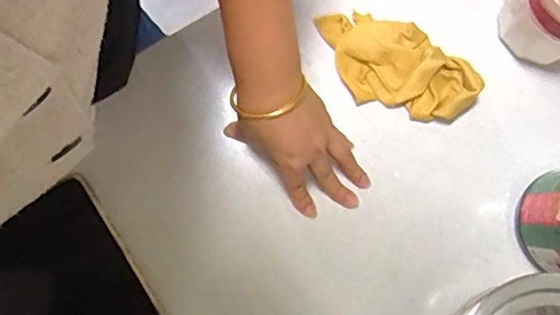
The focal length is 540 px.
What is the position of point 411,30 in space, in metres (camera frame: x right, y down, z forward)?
(0.129, -0.124, 0.515)

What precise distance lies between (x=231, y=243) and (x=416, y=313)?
7.19 inches

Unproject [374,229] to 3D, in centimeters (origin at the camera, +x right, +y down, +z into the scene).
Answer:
(9.1, 6.8, 52.2)

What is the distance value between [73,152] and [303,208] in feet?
0.751

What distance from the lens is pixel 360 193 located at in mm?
520

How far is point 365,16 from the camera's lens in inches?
20.65

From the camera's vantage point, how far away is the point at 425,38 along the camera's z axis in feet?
1.700

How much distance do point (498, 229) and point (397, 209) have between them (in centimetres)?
9.7

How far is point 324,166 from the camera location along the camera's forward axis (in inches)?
19.11

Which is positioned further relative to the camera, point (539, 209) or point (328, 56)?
point (328, 56)

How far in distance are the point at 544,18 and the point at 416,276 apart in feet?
0.856

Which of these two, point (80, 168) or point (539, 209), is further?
point (80, 168)

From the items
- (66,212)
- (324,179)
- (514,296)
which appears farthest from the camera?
(66,212)

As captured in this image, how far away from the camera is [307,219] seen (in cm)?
51.6

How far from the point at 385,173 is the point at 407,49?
120mm

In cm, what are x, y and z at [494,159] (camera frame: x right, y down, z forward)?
(21.0, 0.2, 52.1)

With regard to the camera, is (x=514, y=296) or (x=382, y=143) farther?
(x=382, y=143)

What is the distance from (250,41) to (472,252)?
0.294 m

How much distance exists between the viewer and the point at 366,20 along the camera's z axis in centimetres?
52.3

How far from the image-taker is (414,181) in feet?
1.712

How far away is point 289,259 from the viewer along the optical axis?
516 millimetres

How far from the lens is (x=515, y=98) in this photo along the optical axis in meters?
0.533

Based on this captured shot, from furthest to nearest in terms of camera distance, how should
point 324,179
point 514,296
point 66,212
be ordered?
1. point 66,212
2. point 324,179
3. point 514,296
